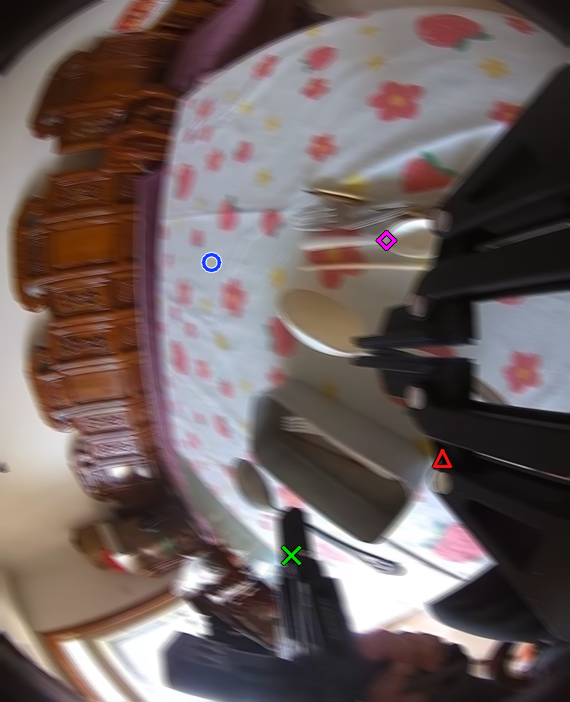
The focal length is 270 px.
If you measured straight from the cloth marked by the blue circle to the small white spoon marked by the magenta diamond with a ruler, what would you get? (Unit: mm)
291 millimeters

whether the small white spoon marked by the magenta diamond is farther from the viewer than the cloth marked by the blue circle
no

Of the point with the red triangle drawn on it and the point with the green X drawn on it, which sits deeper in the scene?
the point with the green X drawn on it

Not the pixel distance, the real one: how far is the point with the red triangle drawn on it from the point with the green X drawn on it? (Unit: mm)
131 millimeters

